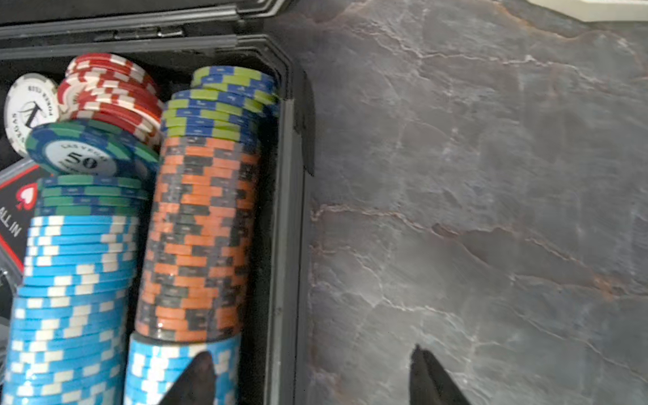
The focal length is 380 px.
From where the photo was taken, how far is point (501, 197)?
17.3cm

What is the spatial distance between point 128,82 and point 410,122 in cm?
12.6

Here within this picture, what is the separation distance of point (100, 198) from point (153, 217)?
2.2cm

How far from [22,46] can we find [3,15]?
1.4cm

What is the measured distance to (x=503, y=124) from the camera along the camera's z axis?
0.176m

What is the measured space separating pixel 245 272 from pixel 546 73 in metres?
0.157

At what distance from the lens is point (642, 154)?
0.166 metres

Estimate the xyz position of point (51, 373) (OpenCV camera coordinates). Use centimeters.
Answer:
(-9.0, 5.2, 12.7)

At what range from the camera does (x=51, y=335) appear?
128 mm

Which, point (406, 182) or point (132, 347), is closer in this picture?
point (132, 347)

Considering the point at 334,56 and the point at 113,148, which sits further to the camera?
the point at 334,56

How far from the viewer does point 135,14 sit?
5.68 inches

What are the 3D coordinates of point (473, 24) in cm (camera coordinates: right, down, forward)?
(7.3, -8.2, 18.3)

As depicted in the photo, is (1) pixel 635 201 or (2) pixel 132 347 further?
(1) pixel 635 201

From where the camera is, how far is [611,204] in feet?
0.544

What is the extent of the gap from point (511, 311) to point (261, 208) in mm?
111

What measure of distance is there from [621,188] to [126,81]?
0.210 meters

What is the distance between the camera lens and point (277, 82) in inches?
5.59

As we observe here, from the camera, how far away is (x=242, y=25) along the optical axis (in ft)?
0.465

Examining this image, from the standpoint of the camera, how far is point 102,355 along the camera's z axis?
0.445 feet

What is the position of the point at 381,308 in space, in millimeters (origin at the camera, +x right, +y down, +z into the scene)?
(25, 43, 175)
